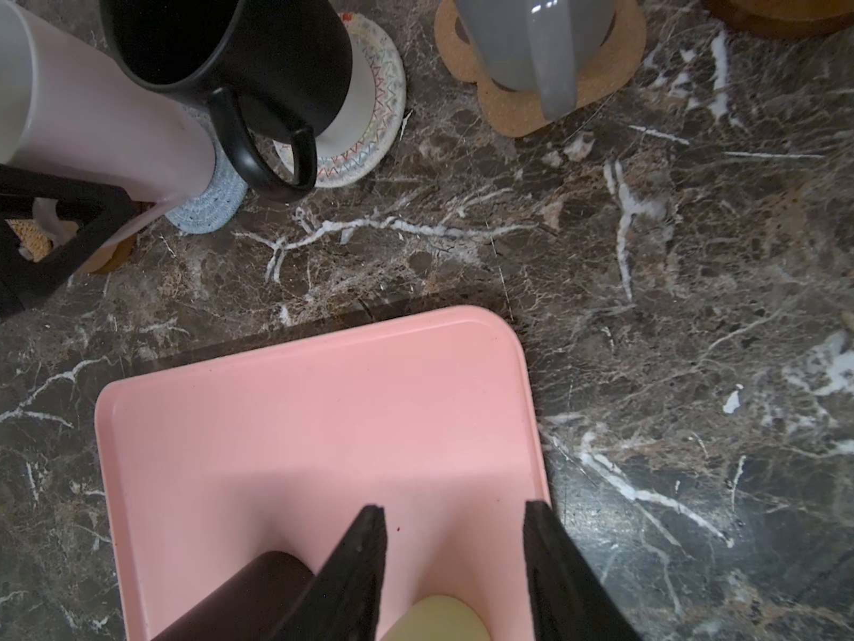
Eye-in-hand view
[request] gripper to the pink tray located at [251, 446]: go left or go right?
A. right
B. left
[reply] B.
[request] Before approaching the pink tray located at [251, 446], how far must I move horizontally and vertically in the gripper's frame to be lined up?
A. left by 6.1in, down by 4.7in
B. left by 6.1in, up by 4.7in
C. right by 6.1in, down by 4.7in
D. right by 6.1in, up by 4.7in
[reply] A.
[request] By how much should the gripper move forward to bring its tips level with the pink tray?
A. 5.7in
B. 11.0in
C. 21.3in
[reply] A.
